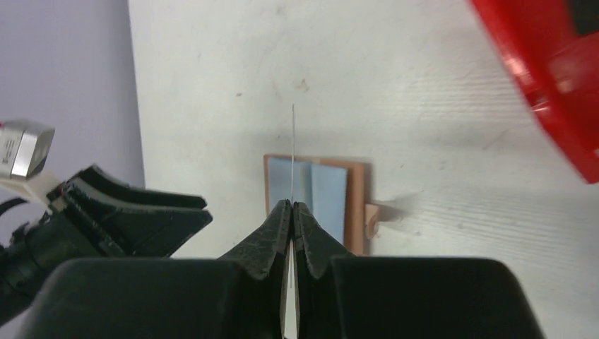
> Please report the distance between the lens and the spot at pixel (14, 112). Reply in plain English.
Approximately 0.595 metres.
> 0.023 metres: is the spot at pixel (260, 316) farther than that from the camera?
yes
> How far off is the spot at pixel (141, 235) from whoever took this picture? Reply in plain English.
Looks like 0.273 metres.
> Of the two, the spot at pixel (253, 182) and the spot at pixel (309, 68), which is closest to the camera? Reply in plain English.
Going with the spot at pixel (309, 68).
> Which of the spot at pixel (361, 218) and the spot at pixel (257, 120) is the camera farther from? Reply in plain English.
The spot at pixel (257, 120), I'd say.
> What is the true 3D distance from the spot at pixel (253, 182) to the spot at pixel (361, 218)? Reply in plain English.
Somewhere around 0.185 metres.
